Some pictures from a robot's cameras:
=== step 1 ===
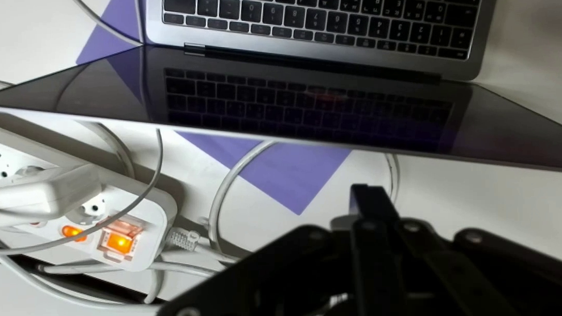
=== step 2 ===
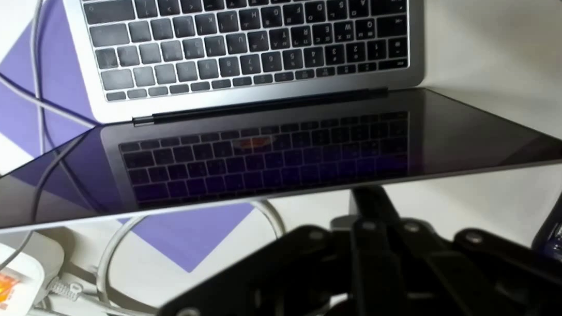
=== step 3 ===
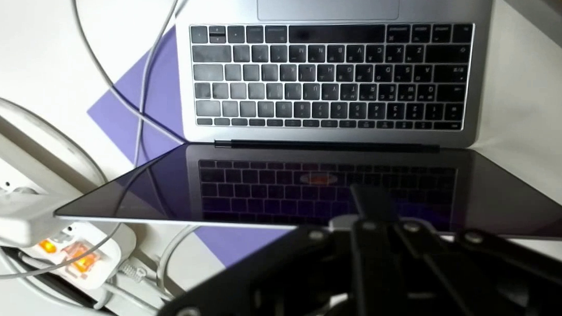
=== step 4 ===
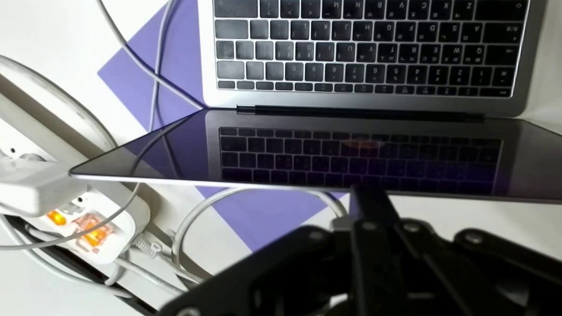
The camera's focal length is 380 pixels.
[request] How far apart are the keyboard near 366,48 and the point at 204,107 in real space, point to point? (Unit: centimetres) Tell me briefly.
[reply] roughly 17.1 centimeters
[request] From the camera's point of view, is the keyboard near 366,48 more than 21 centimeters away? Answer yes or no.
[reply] yes
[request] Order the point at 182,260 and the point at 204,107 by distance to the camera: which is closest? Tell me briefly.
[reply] The point at 204,107, it seems.
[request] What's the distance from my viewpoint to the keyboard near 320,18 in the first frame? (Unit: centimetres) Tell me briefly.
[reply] Estimated at 33.6 centimeters.
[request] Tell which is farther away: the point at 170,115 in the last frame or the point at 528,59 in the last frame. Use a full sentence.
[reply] The farther one is the point at 170,115 in the last frame.
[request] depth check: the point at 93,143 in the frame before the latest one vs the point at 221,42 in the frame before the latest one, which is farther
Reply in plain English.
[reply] The point at 93,143 in the frame before the latest one.
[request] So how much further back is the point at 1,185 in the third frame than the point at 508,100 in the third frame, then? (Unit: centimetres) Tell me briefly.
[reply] About 7.3 centimeters further away.
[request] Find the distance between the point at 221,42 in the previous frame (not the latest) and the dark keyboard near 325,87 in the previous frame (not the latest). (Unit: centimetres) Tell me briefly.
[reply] About 11.4 centimeters.
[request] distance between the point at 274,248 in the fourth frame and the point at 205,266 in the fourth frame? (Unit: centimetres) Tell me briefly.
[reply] They're about 36.9 centimeters apart.
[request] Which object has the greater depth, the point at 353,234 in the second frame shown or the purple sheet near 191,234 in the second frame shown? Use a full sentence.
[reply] That would be the purple sheet near 191,234 in the second frame shown.
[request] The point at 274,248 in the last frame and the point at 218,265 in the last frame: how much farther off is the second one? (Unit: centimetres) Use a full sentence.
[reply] The point at 218,265 in the last frame is farther by 34.0 centimeters.
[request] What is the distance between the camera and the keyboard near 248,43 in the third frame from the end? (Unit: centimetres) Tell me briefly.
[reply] Around 33.9 centimeters.
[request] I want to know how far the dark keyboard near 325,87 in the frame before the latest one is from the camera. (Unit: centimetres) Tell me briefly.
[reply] About 38.3 centimeters from the camera.
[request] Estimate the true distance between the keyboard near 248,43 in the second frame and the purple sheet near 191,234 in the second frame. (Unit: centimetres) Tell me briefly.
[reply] I'd say 20.4 centimeters.
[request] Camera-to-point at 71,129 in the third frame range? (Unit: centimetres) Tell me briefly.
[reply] Around 44.9 centimeters.
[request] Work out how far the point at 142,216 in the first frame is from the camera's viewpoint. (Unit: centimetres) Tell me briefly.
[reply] Around 34.9 centimeters.
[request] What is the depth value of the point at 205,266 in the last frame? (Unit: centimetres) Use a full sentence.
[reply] The camera is 45.6 centimeters from the point at 205,266 in the last frame.
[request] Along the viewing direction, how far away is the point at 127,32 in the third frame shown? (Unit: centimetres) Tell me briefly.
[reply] About 41.0 centimeters.
